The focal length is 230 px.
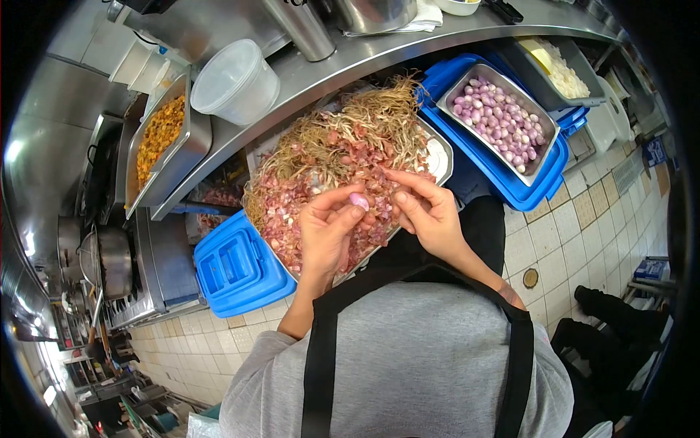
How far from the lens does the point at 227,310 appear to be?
72.1cm

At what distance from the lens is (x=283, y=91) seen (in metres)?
0.347

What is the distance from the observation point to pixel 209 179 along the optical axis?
1.289 m

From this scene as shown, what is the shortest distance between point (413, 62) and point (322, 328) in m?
0.888

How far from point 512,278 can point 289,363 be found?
117.3 cm

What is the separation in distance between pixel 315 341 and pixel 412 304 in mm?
114

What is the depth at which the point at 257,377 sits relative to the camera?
19.1cm

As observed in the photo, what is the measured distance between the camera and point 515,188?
462mm

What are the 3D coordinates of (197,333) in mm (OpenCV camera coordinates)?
(-1325, 968, 1588)

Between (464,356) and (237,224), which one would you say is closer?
(464,356)

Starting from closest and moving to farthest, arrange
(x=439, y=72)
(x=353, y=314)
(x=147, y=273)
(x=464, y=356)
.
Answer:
(x=464, y=356) → (x=353, y=314) → (x=439, y=72) → (x=147, y=273)

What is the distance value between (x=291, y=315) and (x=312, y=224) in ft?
0.561

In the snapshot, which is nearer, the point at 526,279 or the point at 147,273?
the point at 147,273

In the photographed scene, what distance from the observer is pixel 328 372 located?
180 millimetres

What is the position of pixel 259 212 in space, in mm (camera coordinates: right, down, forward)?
(-202, -38, 530)

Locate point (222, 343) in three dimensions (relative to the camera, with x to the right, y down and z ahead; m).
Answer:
(-0.943, 0.914, 1.429)

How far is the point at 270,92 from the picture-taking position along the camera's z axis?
1.051ft

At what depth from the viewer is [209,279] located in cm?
73.3

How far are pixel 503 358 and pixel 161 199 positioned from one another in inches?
27.47

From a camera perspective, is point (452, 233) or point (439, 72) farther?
point (439, 72)

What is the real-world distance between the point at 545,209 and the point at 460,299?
3.703 feet

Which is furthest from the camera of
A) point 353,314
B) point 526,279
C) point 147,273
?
point 526,279

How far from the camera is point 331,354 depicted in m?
0.197
